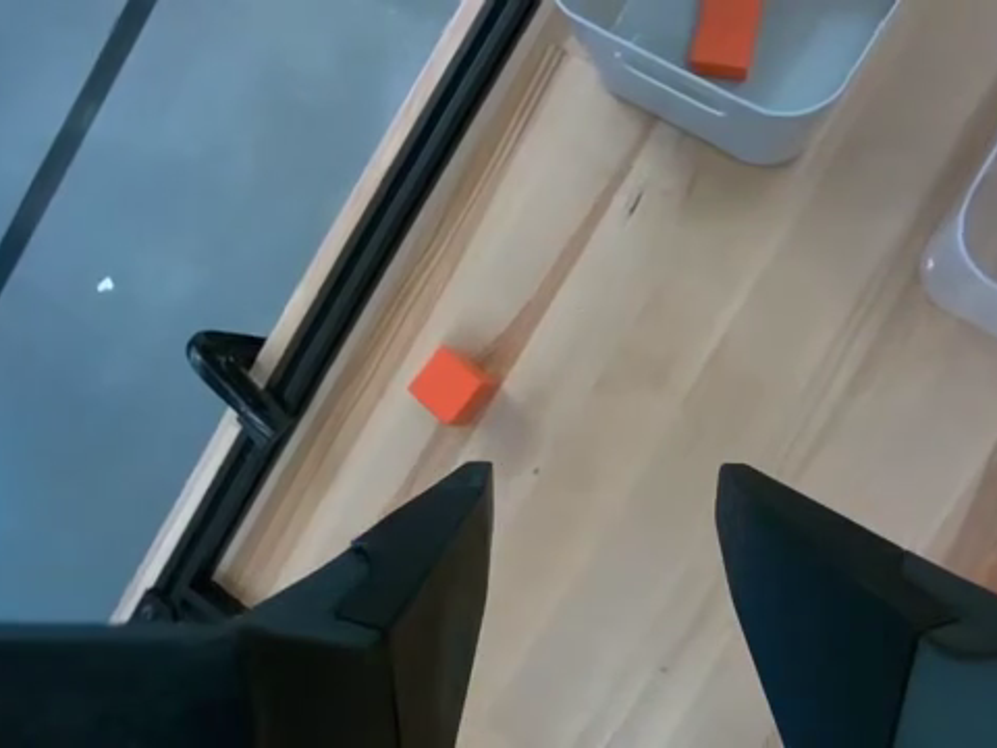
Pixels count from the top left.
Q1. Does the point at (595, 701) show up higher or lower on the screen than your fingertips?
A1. Lower

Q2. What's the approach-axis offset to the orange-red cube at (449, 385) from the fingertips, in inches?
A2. Around 9.2 inches

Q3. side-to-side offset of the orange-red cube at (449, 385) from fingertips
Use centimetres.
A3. 6.6 centimetres to the left

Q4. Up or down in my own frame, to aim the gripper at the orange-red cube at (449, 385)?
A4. Down

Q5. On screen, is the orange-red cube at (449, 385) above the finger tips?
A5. Yes

